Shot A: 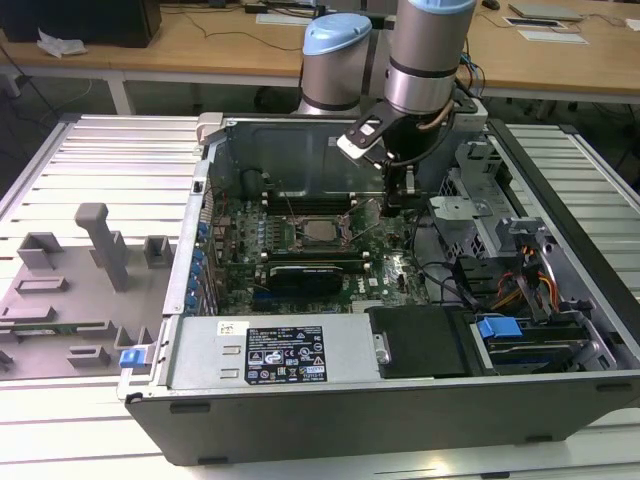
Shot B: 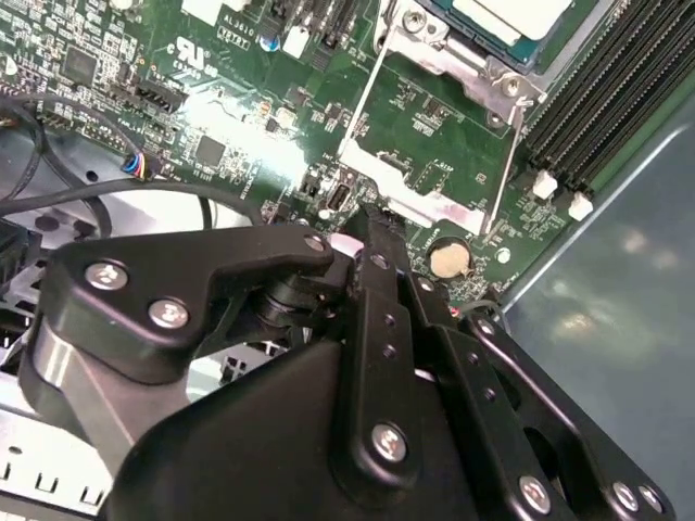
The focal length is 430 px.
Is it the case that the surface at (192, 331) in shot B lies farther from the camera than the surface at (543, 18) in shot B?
no
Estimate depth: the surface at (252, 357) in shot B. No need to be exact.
It's about 15cm away.
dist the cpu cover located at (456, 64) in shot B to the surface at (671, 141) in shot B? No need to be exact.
About 10cm, straight-line.
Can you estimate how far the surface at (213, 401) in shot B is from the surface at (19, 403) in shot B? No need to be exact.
Around 15cm.
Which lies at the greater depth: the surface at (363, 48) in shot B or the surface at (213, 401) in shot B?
The surface at (363, 48) in shot B lies farther out.
